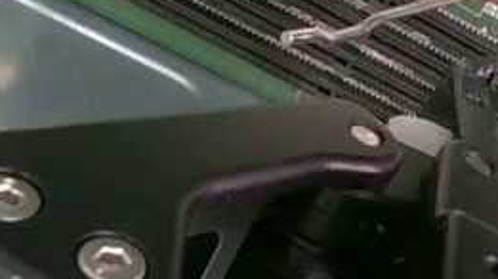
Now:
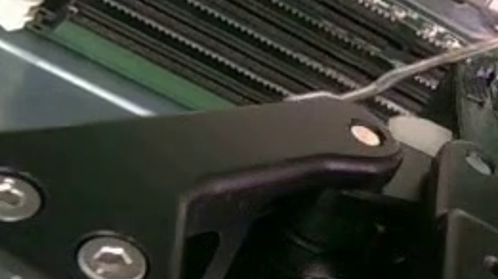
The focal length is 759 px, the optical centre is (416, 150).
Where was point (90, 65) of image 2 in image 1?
[100, 20]
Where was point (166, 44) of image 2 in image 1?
out of view
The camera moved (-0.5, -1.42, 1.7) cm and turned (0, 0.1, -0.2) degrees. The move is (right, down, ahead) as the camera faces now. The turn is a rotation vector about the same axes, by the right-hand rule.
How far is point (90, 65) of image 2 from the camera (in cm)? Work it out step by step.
Same point in image 1: (100, 20)
Lens distortion: small
Without the rotation = (100, 20) rotated by (0, -0.1, 0.2) degrees = (99, 19)
Disparity in y = 19 − 65 = -46 px
Pixels from centre = 19 − 150 = -131 px
Depth = (focal length × move down − pixels from centre × move ahead) ÷ disparity = (759 × (-1.42) − (-131) × 1.7) ÷ (-46) = (-1077.78 − (-222.7)) ÷ (-46) = -855.08 ÷ (-46) = 18.6 cm
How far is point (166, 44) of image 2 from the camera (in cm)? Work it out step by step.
Same point in image 1: out of view, so can't triangulate
Depth by eye ≈ 17.5 cm
